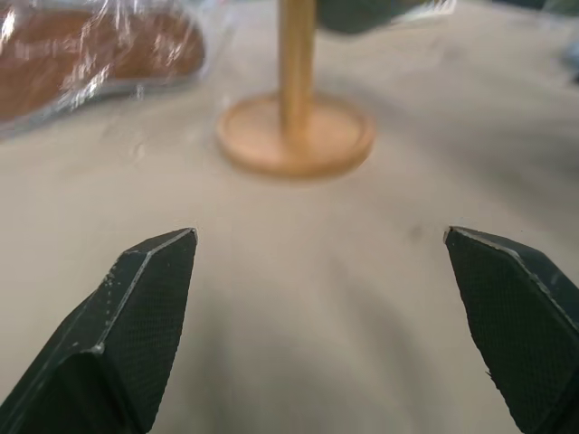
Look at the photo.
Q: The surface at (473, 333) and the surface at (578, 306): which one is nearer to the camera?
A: The surface at (578, 306).
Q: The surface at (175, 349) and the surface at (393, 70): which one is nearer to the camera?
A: The surface at (175, 349).
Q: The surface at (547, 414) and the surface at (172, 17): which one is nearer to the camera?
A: The surface at (547, 414).
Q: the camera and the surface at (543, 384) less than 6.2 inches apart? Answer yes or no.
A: Yes.
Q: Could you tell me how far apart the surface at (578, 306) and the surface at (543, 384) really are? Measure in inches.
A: Around 0.6 inches.
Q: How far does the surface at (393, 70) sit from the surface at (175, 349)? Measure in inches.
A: Around 14.0 inches.
